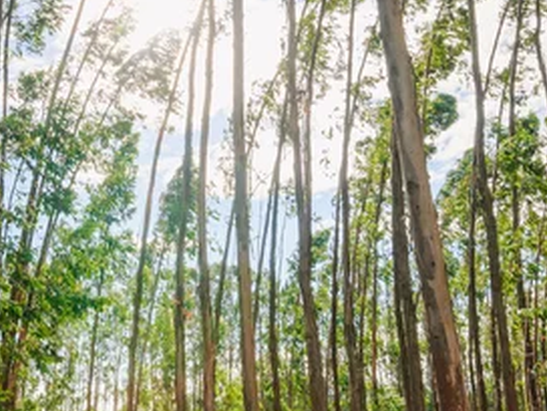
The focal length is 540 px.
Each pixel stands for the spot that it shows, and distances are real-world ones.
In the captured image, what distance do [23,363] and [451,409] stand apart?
253 inches

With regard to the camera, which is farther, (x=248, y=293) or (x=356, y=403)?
(x=356, y=403)

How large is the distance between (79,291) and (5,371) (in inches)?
76.6

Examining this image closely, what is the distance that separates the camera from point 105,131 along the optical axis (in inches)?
466

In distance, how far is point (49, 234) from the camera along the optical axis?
996cm

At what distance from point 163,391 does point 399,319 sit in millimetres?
17719

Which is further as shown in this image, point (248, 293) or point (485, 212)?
point (485, 212)

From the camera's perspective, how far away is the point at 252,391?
272 inches

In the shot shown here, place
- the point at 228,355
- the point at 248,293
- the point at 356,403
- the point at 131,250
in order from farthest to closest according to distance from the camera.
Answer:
1. the point at 228,355
2. the point at 356,403
3. the point at 131,250
4. the point at 248,293

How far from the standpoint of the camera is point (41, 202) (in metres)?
8.38

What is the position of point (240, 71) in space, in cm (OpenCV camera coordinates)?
(-52, -178, 762)

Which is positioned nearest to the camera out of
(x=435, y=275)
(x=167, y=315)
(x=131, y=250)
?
(x=435, y=275)

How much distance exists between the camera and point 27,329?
7.81 meters

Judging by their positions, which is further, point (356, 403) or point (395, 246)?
point (356, 403)

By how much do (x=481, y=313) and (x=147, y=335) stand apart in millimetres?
12287

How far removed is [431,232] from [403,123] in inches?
36.5

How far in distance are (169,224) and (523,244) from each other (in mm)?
10969

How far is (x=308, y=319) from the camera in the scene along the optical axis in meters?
6.66

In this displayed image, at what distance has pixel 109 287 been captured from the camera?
66.9 feet

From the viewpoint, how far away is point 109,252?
30.6ft

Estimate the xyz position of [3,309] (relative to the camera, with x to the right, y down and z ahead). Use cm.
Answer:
(-373, 142, 676)

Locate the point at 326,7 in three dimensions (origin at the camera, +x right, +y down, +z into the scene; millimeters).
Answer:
(820, -3551, 10752)

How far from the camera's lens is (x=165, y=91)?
12949mm
